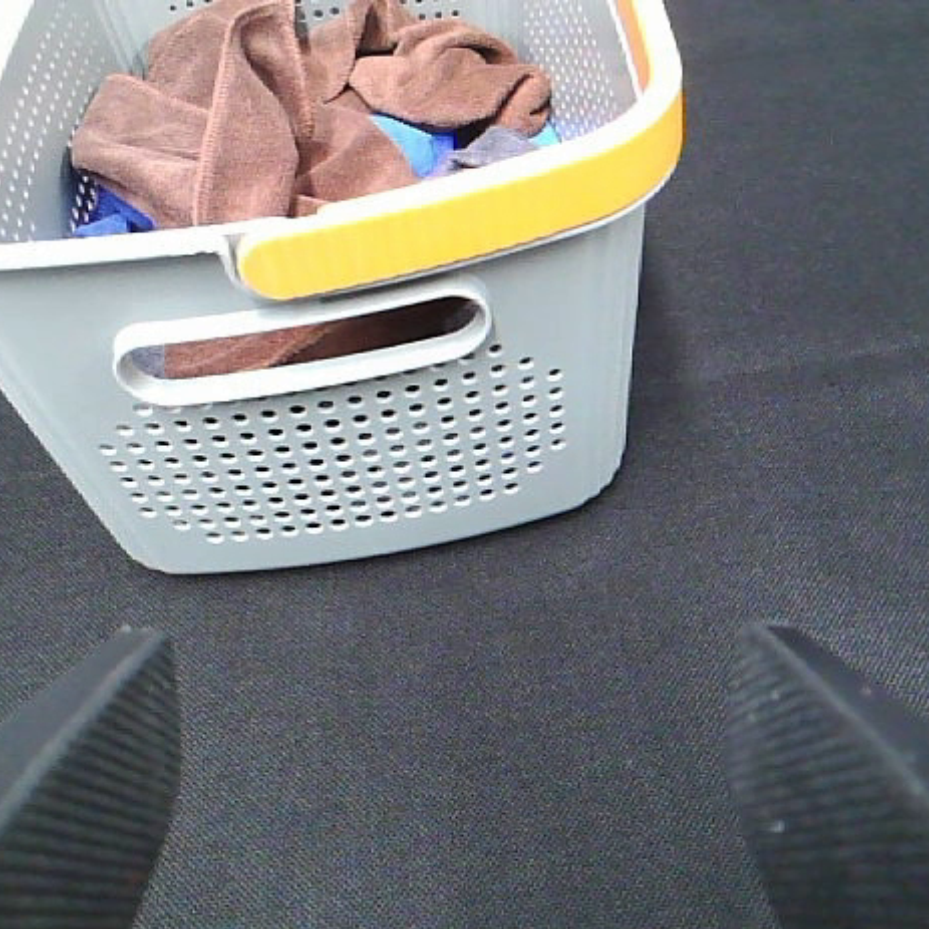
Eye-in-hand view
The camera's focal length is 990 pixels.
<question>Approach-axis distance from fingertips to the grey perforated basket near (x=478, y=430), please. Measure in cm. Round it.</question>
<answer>The grey perforated basket near (x=478, y=430): 25 centimetres.</answer>
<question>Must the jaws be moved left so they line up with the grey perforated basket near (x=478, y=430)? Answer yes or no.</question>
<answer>No.</answer>
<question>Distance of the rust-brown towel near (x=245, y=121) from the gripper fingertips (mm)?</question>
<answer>The gap is 356 millimetres.</answer>
